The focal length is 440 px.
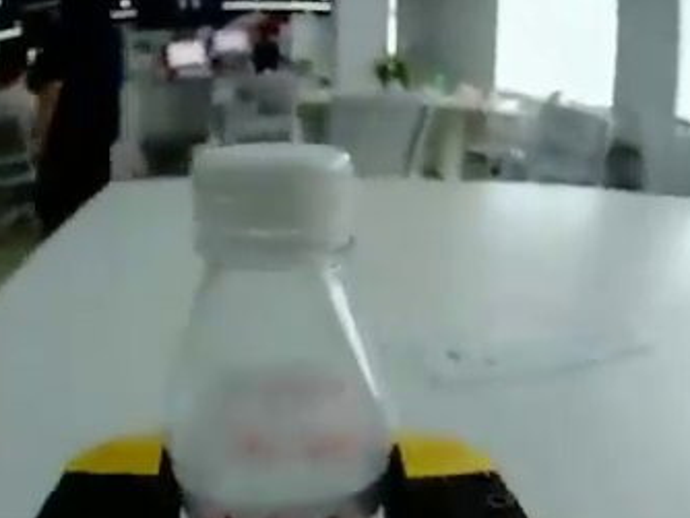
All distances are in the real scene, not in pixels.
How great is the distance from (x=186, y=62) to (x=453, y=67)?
10.640 ft

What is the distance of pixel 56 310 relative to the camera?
14.41 inches

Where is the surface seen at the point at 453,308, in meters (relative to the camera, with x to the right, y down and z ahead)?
(0.113, 0.051, 0.442)

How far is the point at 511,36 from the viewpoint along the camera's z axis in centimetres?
362.1

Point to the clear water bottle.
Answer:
[279,386]

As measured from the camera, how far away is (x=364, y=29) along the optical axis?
4.834 meters

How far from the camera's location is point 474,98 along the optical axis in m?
3.049

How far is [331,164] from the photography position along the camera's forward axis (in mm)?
74

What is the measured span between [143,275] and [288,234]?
43.3 centimetres

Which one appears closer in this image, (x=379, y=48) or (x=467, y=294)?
(x=467, y=294)

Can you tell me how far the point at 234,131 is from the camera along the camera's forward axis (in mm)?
2661

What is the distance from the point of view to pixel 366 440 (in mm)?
83

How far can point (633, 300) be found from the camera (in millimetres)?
477

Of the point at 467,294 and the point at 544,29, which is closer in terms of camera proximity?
the point at 467,294

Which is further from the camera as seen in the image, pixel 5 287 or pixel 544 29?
pixel 544 29

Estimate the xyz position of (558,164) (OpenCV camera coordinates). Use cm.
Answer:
(120.9, -51.1, 220.7)

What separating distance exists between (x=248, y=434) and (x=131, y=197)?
0.737 metres

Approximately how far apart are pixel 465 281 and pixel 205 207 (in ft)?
1.498
